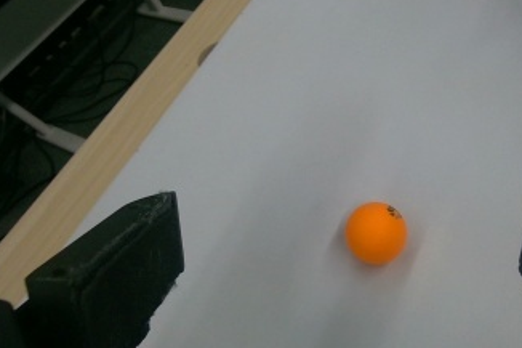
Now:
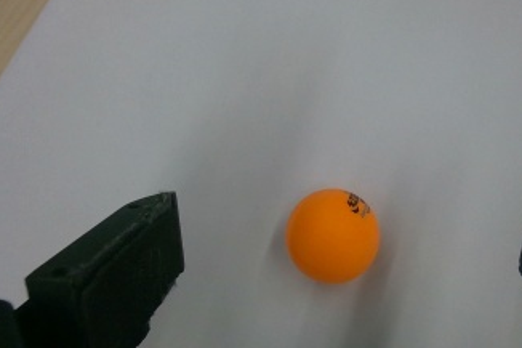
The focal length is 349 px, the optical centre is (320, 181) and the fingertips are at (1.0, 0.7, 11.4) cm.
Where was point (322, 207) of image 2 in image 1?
[367, 214]
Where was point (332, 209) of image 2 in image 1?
[375, 212]
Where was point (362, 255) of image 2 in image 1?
[394, 246]
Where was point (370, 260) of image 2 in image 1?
[400, 250]
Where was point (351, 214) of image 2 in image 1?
[388, 217]
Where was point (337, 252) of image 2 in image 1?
[377, 240]
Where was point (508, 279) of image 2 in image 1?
[509, 277]
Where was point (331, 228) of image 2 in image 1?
[372, 228]
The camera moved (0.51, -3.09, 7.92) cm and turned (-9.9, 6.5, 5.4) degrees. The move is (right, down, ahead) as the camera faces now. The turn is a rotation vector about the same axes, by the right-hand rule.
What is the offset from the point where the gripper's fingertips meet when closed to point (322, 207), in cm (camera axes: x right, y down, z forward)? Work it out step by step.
Same point in image 1: (367, 214)
Lens distortion: small
With the camera's turn undone = (367, 214) rotated by (9.9, -6.5, -5.4) degrees = (327, 151)
Shift in y = 151 - 207 = -56 px
Pixels from centre = 151 - 181 = -30 px
Depth = (focal length × move down - pixels from centre × move ahead) / shift = (349 × (-3.09) - (-30) × 7.92) / (-56) = (-1078.41 - (-237.6)) / (-56) = -840.81 / (-56) = 15.0 cm
Right of the camera = (x - centre x) × depth / focal length = (322 - 320) × 15.0 / 349 = 0.1 cm
Down from the camera = (y - centre y) × depth / focal length = (207 - 181) × 15.0 / 349 = 1.1 cm
From the fingertips = (right, down, depth) - fingertips = (0.1, 1.1, 15.0) - (1.0, 0.7, 11.4) = (-0.9, 0.4, 3.6) cm
Would the fingertips close on that exact spot? no
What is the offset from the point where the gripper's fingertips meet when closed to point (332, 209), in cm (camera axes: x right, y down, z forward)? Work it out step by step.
Same point in image 1: (375, 212)
Lens distortion: small
With the camera's turn undone = (375, 212) rotated by (9.9, -6.5, -5.4) degrees = (335, 148)
Shift in y = 148 - 209 = -61 px
Pixels from centre = 148 - 181 = -33 px
Depth = (focal length × move down - pixels from centre × move ahead) / shift = (349 × (-3.09) - (-33) × 7.92) / (-61) = (-1078.41 - (-261.36)) / (-61) = -817.05 / (-61) = 13.4 cm
Right of the camera = (x - centre x) × depth / focal length = (332 - 320) × 13.4 / 349 = 0.5 cm
Down from the camera = (y - centre y) × depth / focal length = (209 - 181) × 13.4 / 349 = 1.1 cm
From the fingertips = (right, down, depth) - fingertips = (0.5, 1.1, 13.4) - (1.0, 0.7, 11.4) = (-0.5, 0.4, 2.0) cm
Would the fingertips close on that exact spot? no
